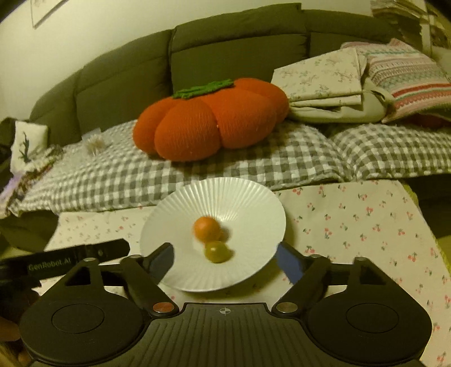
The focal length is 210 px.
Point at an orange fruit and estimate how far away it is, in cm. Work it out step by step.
Pixel: (207, 229)
Edge pixels: (194, 232), (219, 225)
Apparent size = √((219 - 194)² + (232 - 225)²) = 26 px
Real size ≈ 3.9 cm
Depth = focal length × real size / apparent size = 210 × 3.9 / 26 = 31.5 cm
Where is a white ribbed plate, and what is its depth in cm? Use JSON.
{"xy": [246, 208], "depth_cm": 32.8}
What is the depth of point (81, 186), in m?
0.441
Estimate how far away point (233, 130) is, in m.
0.353
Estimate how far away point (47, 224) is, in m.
0.510
